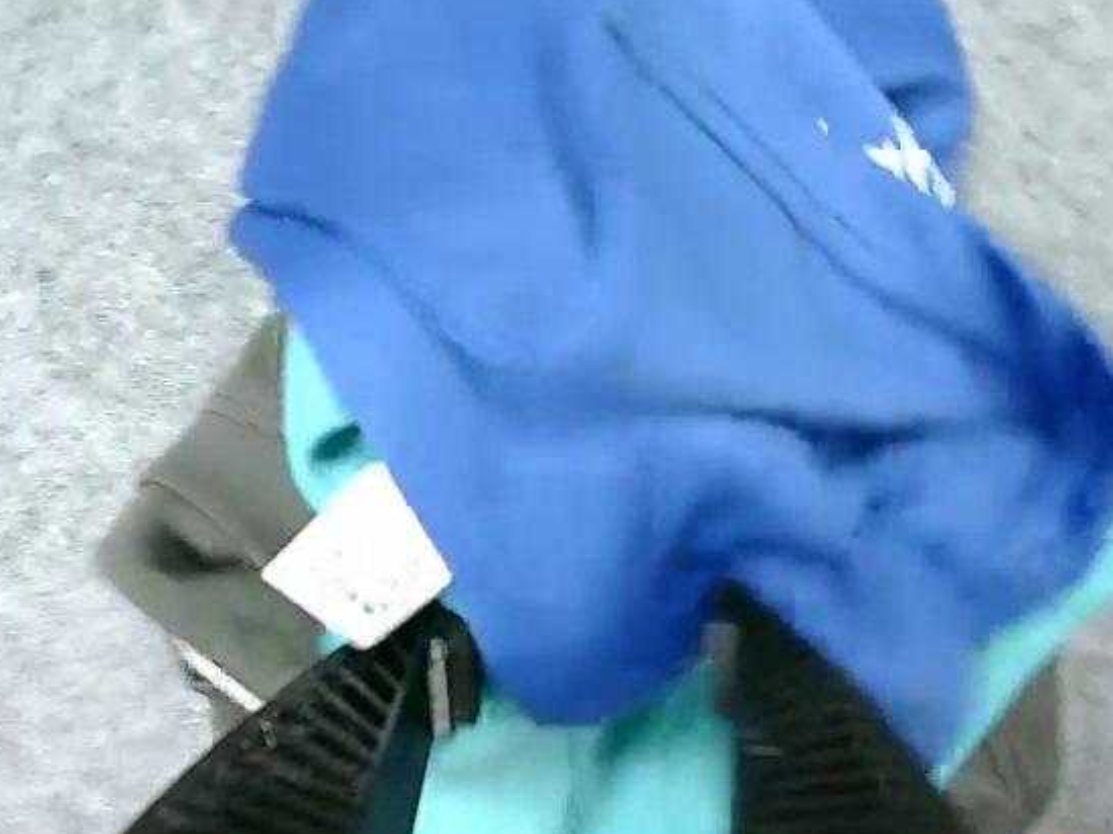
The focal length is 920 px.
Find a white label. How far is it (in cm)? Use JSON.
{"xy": [357, 559], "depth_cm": 12.0}
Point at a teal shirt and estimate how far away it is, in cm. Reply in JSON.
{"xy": [539, 796], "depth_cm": 15.1}
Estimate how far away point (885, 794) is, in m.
0.088
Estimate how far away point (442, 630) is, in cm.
12.2
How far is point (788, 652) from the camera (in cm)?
11.2
